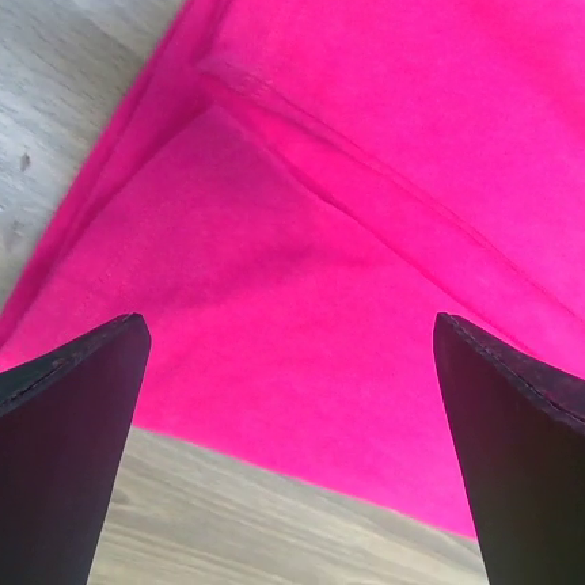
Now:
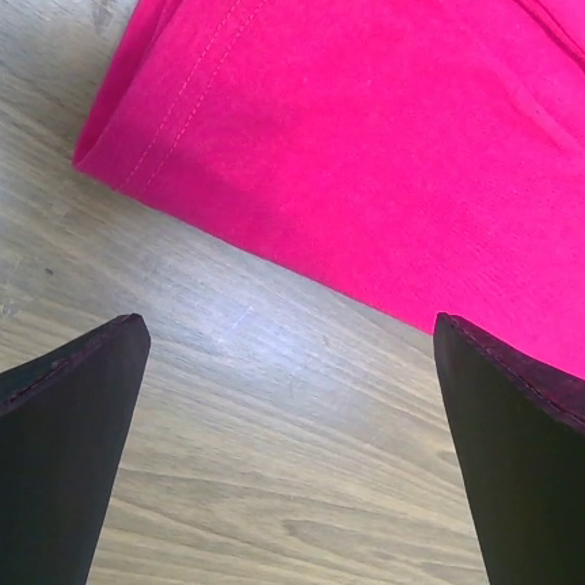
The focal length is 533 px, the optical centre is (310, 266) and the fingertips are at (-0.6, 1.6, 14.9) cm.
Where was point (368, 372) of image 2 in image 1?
[276, 518]
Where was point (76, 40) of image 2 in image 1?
out of view
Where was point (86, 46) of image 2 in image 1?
out of view
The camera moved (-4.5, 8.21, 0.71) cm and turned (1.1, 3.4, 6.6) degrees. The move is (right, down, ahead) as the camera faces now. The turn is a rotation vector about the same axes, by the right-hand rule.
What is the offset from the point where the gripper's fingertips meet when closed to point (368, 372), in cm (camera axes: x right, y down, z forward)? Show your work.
Match in image 1: (276, 518)
Lens distortion: small
Corrected for the turn = (276, 518) rotated by (-1.1, -3.4, -6.6) degrees = (274, 536)
Disparity in y = 536 − 372 = 164 px
Pixels from centre = 536 − 266 = 270 px
Depth = (focal length × move down − pixels from centre × move ahead) ÷ disparity = (533 × 8.21 − 270 × 0.71) ÷ 164 = (4375.93 − 191.7) ÷ 164 = 4184.23 ÷ 164 = 25.5 cm
Right of the camera = (x − centre x) × depth ÷ focal length = (368 − 310) × 25.5 ÷ 533 = 2.8 cm
Down from the camera = (y − centre y) × depth ÷ focal length = (372 − 266) × 25.5 ÷ 533 = 5.1 cm
Offset = (right, down, depth) − fingertips = (2.8, 5.1, 25.5) − (-0.6, 1.6, 14.9) = (3.4, 3.5, 10.6) cm
Would the fingertips close on that exact spot? no
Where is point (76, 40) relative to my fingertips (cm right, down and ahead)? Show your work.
Match in image 1: out of view, so can't triangulate
Estimated depth ≈ 16.0 cm
Right of the camera = (x − centre x) × depth ÷ focal length = (76 − 310) × 16.0 ÷ 533 = -7.0 cm
Down from the camera = (y − centre y) × depth ÷ focal length = (40 − 266) × 16.0 ÷ 533 = -6.8 cm
Offset = (right, down, depth) − fingertips = (-7.0, -6.8, 16.0) − (-0.6, 1.6, 14.9) = (-6.4, -8.4, 1.1) cm
Would the fingertips close on that exact spot? no
